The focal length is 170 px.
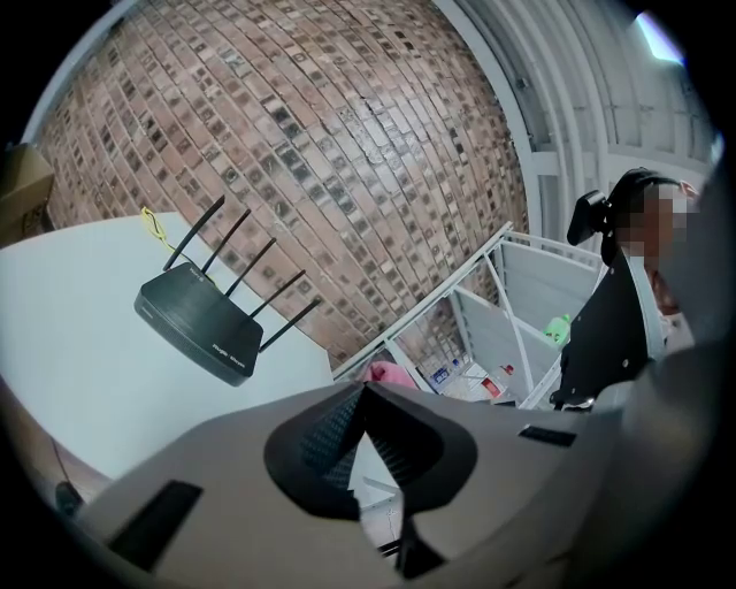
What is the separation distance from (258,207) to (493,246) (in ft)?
3.70

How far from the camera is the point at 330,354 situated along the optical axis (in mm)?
803

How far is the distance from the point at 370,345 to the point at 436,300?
0.39 metres

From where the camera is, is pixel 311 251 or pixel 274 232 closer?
pixel 274 232

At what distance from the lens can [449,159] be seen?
62.7 cm

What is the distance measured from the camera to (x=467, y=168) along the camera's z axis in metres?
0.68

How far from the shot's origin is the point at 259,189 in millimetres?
455

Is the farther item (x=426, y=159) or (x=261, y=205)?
(x=426, y=159)

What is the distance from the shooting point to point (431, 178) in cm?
64.0

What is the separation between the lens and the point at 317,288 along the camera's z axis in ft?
2.15

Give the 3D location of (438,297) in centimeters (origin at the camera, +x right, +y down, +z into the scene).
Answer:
(34.9, 3.2, 81.8)

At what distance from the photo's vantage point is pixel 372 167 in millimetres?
549

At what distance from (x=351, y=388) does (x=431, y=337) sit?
105.4 centimetres

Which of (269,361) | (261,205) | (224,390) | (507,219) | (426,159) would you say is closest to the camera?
(224,390)

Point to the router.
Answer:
(194,326)

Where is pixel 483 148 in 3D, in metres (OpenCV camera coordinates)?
(0.608, -0.746, 0.658)

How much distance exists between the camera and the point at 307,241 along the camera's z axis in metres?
0.57

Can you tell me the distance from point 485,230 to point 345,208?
817 mm
